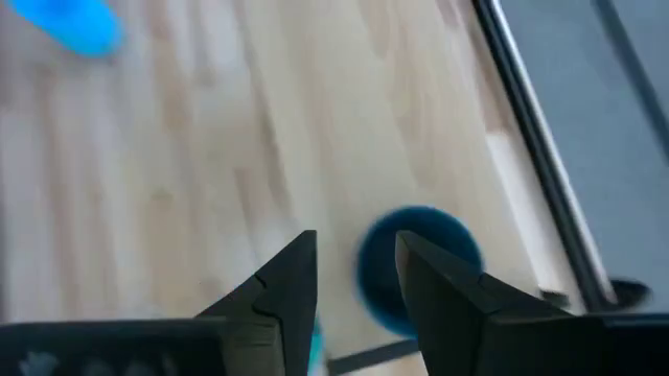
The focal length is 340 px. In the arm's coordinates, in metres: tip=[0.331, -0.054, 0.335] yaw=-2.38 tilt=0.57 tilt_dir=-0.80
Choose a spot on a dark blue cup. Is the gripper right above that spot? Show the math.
Dark blue cup: at (425, 220)
Where the gripper would land: (347, 254)
Gap right in the picture ≈ 0.047 m
Gap up in the picture ≈ 0.020 m
Picture right, in the arm's axes = (cos(yaw), sin(yaw)) = (cos(-2.38), sin(-2.38)) = (-0.724, -0.690)
Picture up, in the arm's axes = (-sin(yaw), cos(yaw)) = (0.690, -0.724)
Move = gap right × picture right + gap up × picture up = 0.047 × (-0.724, -0.690) + 0.020 × (0.690, -0.724) = (-0.020, -0.047) m
Goal = tip + move = (0.331, -0.054) + (-0.020, -0.047) = (0.311, -0.101) m
Distance to move = √((-0.020)² + (-0.047)²) = 0.051 m
Lined up (within 0.02 m)? 0.051 ≥ 0.02, so no
